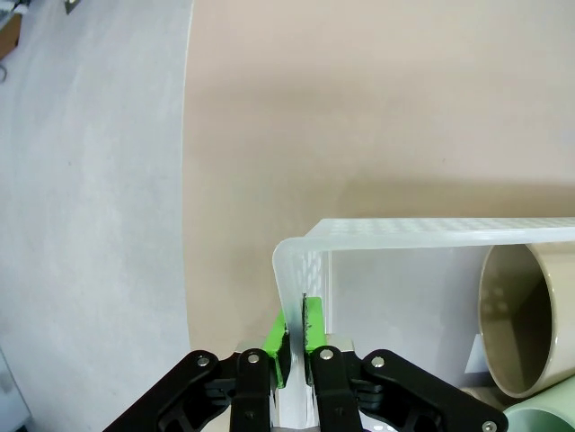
[INFO] the spot at (436,139) camera depth: 173 mm
[INFO] d(the spot at (64,22), the spot at (436,139)): 1845 mm
[INFO] camera-to-spot at (351,408) distance: 76 mm
[INFO] camera-to-spot at (351,242) distance: 129 mm
[INFO] the spot at (64,22) vs the spot at (484,36) nearer camera: the spot at (484,36)
[INFO] the spot at (99,399) compared to the spot at (568,185), nearer: the spot at (568,185)
[INFO] Euclidean the spot at (351,408)–the spot at (99,399): 2258 mm
[INFO] the spot at (568,185) → the spot at (351,242) length: 161 mm
